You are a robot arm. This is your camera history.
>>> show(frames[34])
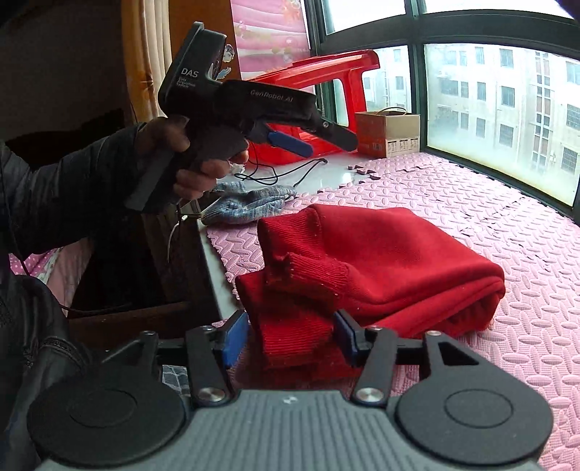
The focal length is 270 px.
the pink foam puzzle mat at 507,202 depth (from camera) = 44.7 centimetres
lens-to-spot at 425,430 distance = 4.1 centimetres
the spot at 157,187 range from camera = 22.4 centimetres
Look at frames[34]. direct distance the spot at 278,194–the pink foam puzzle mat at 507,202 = 50.6 centimetres
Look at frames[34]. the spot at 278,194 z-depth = 49.0 centimetres
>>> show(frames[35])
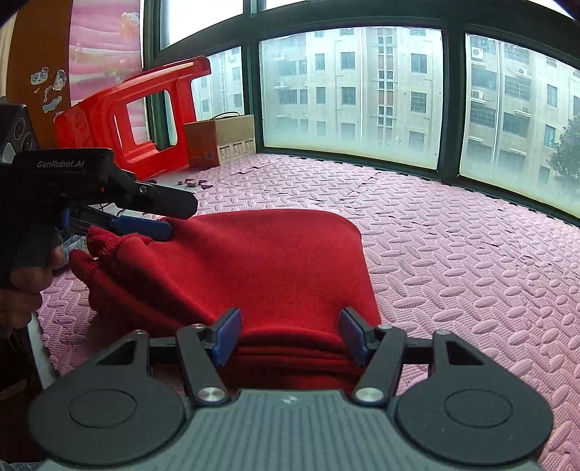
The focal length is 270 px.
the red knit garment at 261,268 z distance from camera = 17.0 centimetres
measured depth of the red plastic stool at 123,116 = 81.5 centimetres
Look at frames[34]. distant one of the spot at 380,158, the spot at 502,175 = the spot at 380,158
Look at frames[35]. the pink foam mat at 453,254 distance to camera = 28.4 centimetres
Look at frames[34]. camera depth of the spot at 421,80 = 68.8 centimetres
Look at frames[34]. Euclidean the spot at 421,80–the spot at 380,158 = 32.8 centimetres
